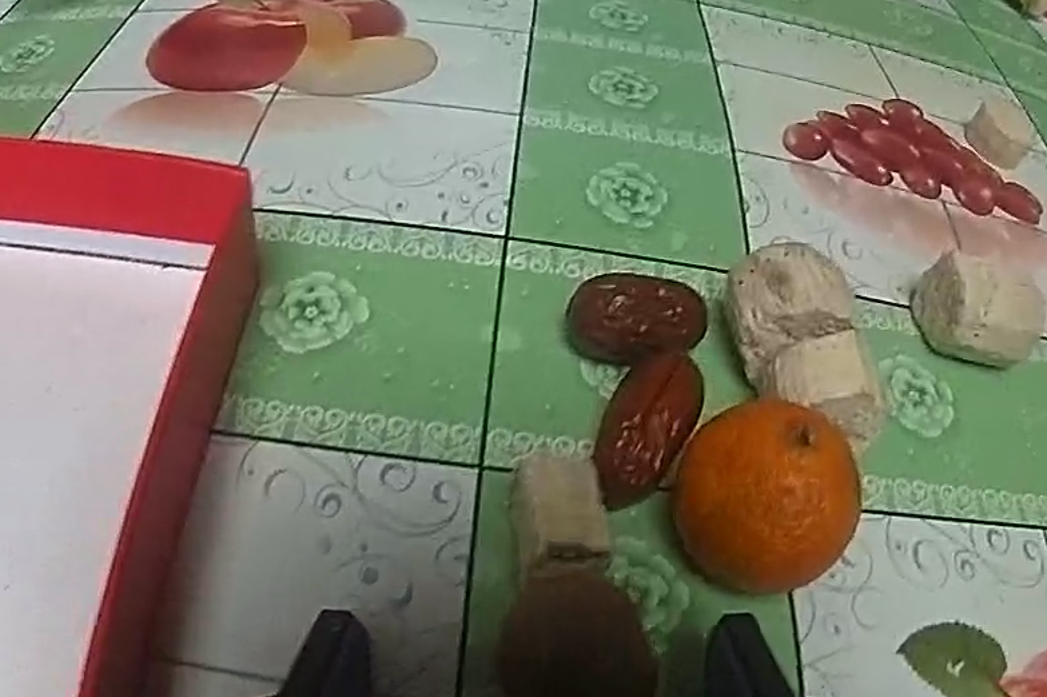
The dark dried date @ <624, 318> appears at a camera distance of 16 centimetres.
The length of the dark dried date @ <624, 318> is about 3 centimetres.
